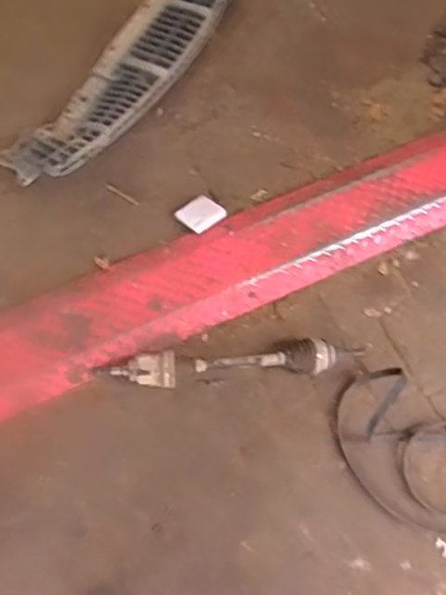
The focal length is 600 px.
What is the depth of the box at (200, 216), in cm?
158.5
